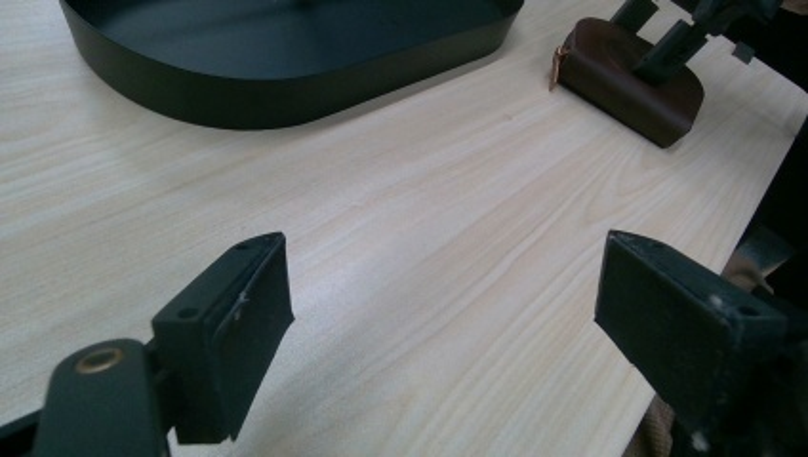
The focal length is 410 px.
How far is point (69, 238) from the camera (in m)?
0.143
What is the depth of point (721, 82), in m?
0.395
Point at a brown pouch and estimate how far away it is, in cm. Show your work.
Location: (599, 54)
Opposite edges: (564, 45), (695, 116)
Span in the image = √((695 - 564)² + (116 - 45)²) = 149 px
True span ≈ 10.0 cm
Distance = focal length × true span / span in the image = 410 × 10.0 / 149 = 27.5 cm
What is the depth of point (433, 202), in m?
0.201
